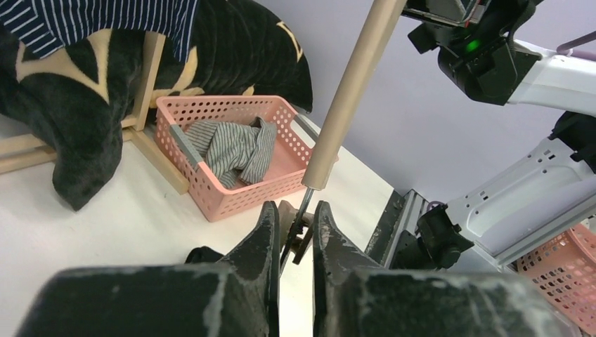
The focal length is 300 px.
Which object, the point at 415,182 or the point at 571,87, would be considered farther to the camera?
the point at 415,182

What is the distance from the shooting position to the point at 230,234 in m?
0.46

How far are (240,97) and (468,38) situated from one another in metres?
0.41

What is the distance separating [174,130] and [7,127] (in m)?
0.21

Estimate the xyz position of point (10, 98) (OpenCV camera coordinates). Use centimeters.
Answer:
(-32.6, -7.9, 33.5)

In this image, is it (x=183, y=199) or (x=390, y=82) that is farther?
(x=390, y=82)

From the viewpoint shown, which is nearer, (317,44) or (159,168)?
(159,168)

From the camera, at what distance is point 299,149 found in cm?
66.8

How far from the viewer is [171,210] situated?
0.44 metres

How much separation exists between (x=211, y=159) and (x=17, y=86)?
24.9 centimetres

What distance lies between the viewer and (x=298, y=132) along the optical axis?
2.520ft

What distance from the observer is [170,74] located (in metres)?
0.46

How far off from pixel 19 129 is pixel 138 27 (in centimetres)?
25.9

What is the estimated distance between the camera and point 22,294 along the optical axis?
0.958ft

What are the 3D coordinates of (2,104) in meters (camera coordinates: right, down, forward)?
(-0.334, -0.072, 0.336)

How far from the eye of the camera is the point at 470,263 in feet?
2.46

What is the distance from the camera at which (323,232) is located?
0.331 feet
